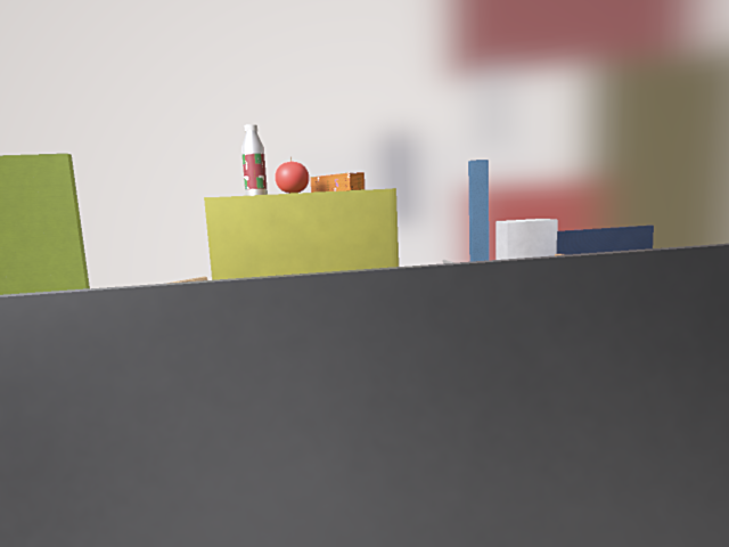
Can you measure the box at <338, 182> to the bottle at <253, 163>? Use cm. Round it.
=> Best guess: 21 cm.
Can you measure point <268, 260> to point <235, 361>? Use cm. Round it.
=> Best guess: 34 cm.
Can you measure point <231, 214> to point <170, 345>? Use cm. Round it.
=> Best guess: 38 cm.
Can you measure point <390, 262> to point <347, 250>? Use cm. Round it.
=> Best guess: 10 cm.
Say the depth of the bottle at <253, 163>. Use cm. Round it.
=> Looks like 115 cm.
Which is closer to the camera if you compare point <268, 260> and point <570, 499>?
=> Should be point <570, 499>.
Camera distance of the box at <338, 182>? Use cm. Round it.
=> Its depth is about 111 cm.
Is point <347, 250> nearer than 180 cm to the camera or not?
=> Yes.
